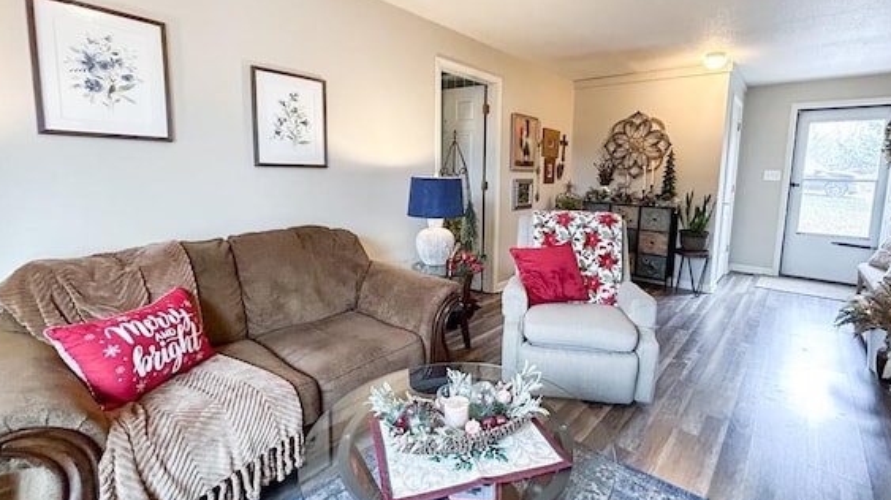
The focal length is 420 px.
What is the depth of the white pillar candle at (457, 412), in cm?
127.6
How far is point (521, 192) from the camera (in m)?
4.387
